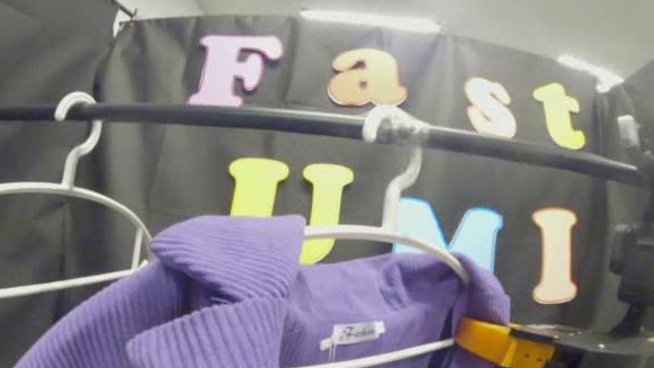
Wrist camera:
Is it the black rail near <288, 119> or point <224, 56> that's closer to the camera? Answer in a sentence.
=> Weighing the black rail near <288, 119> against point <224, 56> for camera distance, the nearer is the black rail near <288, 119>.
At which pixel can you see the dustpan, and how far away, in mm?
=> I can't see the dustpan here.
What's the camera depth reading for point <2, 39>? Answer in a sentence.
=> In this image, the depth of point <2, 39> is roughly 633 mm.
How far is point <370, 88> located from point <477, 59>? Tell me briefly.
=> The estimated distance from point <477, 59> to point <370, 88> is 470 mm.
